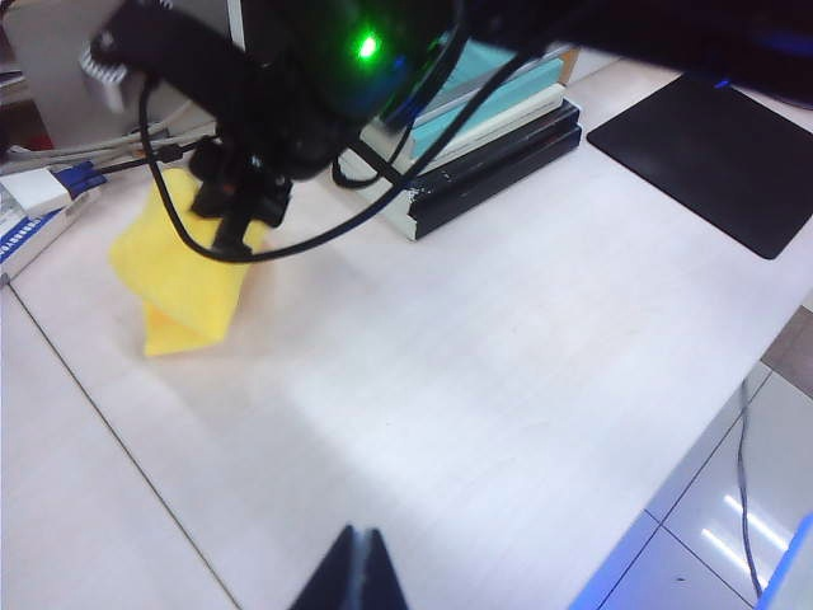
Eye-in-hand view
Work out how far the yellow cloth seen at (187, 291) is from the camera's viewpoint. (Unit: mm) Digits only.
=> 434
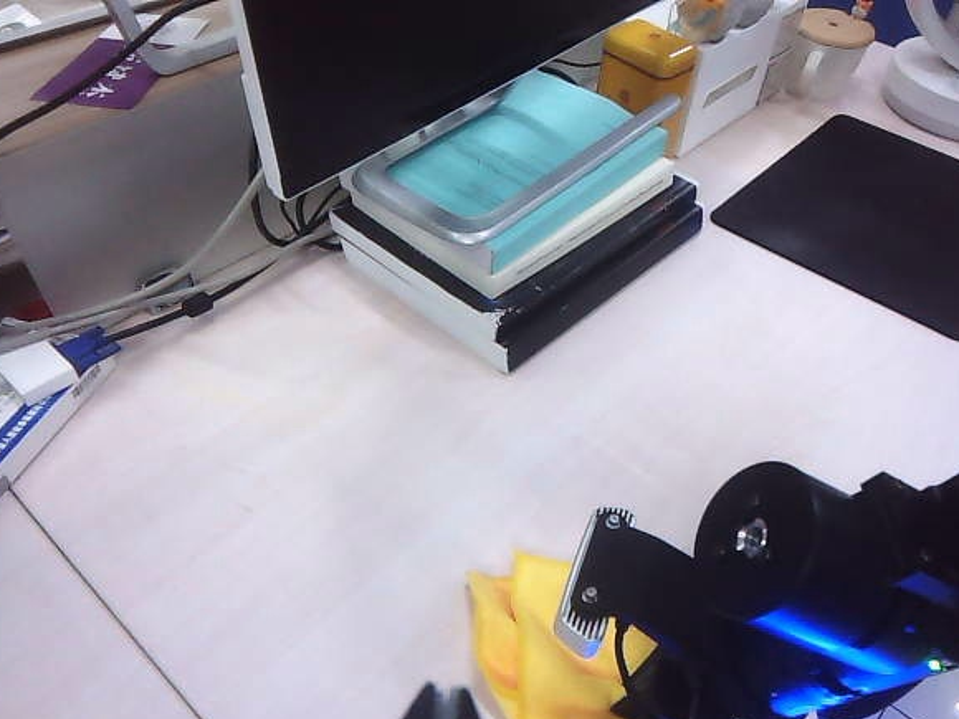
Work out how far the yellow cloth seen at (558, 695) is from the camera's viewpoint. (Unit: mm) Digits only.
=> 434
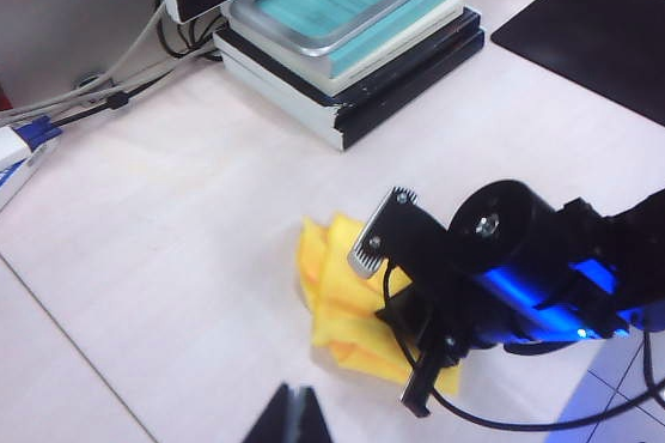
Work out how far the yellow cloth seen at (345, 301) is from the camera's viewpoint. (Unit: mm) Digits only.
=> 474
